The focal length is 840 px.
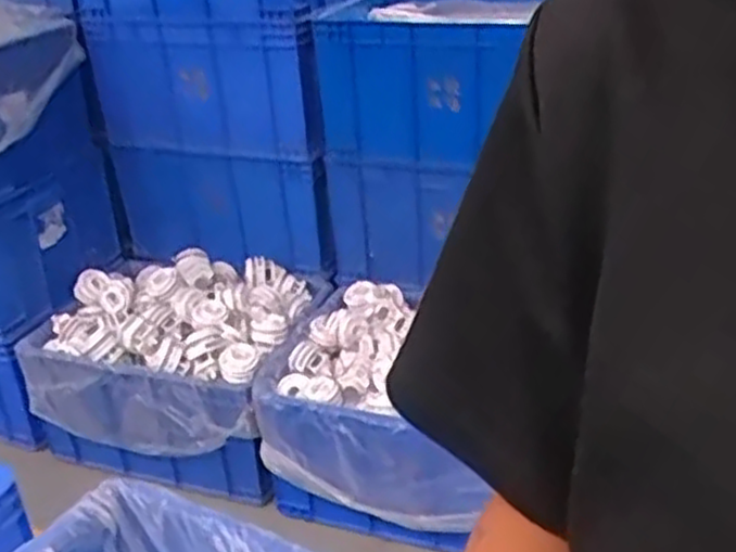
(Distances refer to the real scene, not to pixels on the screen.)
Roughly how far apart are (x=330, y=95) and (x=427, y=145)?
247 millimetres

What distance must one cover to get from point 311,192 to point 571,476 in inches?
59.81

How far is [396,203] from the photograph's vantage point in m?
1.725

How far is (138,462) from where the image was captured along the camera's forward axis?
5.648 feet

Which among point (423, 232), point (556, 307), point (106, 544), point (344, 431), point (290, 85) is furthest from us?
point (423, 232)

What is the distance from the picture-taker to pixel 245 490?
162.3 centimetres

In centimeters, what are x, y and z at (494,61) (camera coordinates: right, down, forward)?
(26.3, -44.7, 173.3)

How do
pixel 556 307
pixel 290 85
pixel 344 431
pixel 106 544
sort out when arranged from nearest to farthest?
pixel 556 307 < pixel 106 544 < pixel 344 431 < pixel 290 85

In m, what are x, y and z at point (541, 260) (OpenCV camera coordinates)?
(0.061, -0.005, 0.295)

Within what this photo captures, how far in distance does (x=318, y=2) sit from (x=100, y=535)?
1.084m

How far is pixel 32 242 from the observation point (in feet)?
5.909

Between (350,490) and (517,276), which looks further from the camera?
(350,490)

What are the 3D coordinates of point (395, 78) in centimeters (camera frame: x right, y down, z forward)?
(5.3, -37.8, 159.8)

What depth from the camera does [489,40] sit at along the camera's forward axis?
1.721 meters

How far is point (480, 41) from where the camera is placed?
66.92 inches

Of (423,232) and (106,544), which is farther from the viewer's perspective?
(423,232)

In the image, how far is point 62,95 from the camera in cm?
171.8

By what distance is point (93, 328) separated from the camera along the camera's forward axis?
171.1 centimetres

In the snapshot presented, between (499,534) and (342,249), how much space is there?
144.0 cm

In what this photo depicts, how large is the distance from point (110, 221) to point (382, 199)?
64.3cm

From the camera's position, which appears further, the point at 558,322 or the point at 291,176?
the point at 291,176

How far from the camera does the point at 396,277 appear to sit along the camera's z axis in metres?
1.841

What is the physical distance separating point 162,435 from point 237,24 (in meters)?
0.794
